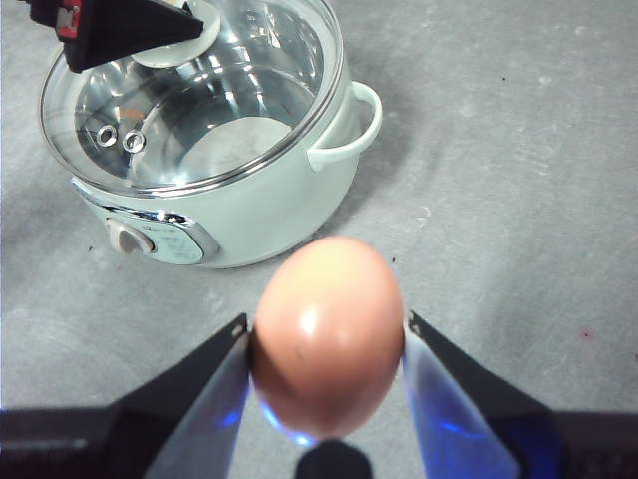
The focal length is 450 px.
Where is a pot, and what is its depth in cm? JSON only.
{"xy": [239, 216], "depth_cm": 32.5}
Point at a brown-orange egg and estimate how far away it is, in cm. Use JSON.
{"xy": [326, 334], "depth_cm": 10.6}
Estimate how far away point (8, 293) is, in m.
0.442
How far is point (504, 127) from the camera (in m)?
0.448
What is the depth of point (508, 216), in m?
0.403
